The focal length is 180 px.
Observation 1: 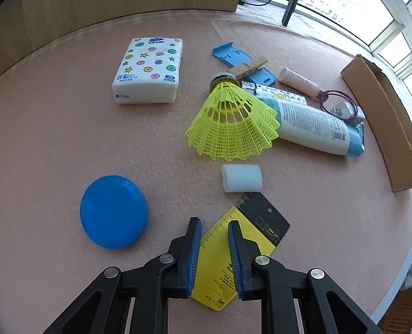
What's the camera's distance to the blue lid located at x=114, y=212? 10.5 cm
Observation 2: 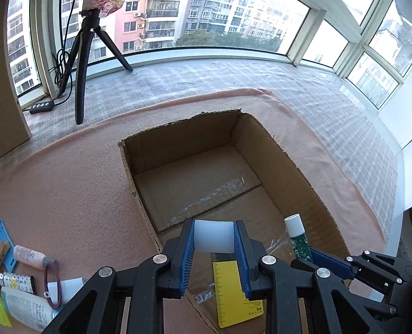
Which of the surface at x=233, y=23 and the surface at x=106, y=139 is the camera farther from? The surface at x=233, y=23
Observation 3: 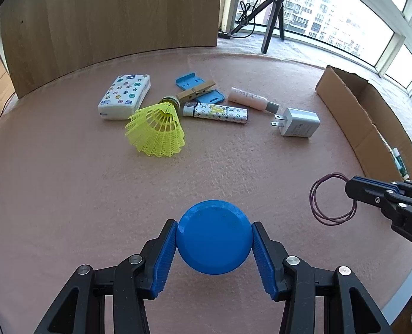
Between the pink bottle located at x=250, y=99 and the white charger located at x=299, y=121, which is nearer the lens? The white charger
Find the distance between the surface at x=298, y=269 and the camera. 6.4 cm
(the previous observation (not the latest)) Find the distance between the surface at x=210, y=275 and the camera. 16.7 cm
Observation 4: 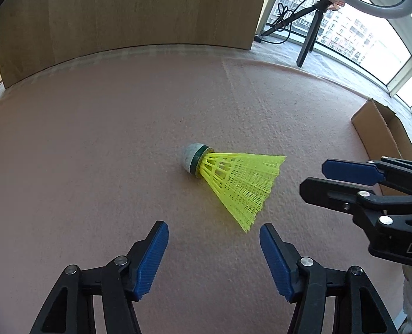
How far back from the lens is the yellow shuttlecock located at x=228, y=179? 12.7 cm
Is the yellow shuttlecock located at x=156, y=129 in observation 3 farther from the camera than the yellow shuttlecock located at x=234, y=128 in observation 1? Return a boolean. True
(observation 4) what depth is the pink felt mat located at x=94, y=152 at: 15.4 cm
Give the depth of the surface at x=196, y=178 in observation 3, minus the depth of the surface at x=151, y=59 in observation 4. -4.7 cm
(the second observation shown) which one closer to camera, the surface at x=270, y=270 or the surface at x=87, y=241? The surface at x=270, y=270
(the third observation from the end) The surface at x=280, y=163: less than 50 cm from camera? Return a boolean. True
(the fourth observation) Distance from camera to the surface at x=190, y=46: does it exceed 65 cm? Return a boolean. False
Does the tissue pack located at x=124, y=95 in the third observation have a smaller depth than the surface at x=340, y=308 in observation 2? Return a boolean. False
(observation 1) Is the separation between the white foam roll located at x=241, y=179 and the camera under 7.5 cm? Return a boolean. False
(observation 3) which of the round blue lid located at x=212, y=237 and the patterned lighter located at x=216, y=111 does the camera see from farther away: The patterned lighter
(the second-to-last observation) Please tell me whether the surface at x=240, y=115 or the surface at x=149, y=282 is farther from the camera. The surface at x=240, y=115
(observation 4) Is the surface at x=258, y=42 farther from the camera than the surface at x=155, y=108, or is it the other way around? The surface at x=258, y=42
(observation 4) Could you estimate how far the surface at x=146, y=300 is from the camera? 10.5 cm
